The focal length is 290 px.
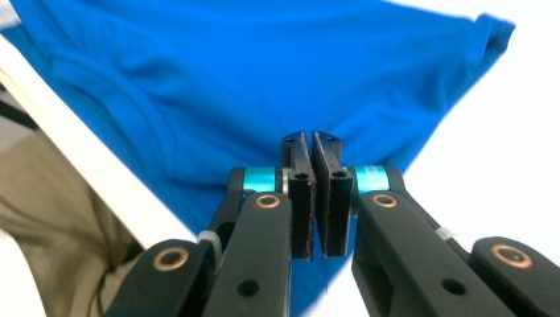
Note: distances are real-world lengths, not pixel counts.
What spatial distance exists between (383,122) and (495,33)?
4.42 inches

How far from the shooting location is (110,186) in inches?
6.79

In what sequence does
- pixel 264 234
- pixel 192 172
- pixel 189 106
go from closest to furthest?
pixel 264 234, pixel 192 172, pixel 189 106

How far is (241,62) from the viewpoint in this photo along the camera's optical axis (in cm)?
19.1

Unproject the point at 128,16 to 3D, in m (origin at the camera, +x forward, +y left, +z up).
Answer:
(0.212, 0.112, 0.105)

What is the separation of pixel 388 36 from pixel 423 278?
18.4 cm

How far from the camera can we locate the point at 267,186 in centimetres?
8.7

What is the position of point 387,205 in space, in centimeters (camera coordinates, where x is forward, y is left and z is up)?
(6.9, -2.6, -1.1)

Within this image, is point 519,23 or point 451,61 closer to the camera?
point 451,61

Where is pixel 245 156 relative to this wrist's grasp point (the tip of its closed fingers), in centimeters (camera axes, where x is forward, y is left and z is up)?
(4.9, 2.8, 0.7)

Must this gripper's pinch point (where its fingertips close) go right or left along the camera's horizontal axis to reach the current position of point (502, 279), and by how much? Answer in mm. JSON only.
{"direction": "right", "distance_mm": 31}

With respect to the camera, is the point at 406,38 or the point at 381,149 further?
the point at 406,38

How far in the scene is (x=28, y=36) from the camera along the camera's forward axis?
0.21 meters

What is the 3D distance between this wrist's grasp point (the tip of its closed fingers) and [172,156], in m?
0.08

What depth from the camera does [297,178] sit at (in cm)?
8.6

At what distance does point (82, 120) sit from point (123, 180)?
48 millimetres

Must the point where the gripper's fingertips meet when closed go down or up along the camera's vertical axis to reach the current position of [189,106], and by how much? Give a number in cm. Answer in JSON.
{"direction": "up", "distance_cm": 3.8}

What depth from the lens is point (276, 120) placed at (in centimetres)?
16.9

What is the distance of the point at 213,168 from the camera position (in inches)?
6.00

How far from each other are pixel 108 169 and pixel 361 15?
0.20m

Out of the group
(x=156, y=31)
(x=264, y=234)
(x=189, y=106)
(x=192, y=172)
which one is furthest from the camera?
(x=156, y=31)

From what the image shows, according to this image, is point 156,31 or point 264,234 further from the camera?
point 156,31

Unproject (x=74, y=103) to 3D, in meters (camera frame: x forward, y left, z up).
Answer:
(0.183, 0.132, 0.035)

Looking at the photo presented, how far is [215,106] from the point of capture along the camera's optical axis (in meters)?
0.17

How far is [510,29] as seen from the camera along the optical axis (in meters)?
0.20

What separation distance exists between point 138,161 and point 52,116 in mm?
80

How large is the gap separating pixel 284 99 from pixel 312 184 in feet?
0.34
